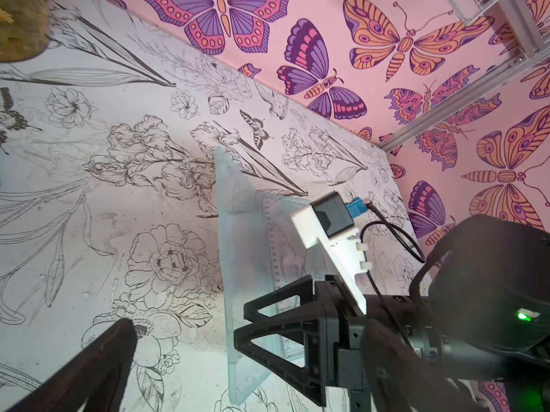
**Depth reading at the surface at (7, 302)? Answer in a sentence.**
The camera is 7.4 inches from the surface at (7, 302).

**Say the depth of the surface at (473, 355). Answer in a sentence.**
It's 6.9 inches away.

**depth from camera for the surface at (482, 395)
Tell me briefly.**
Estimated at 24.8 inches.

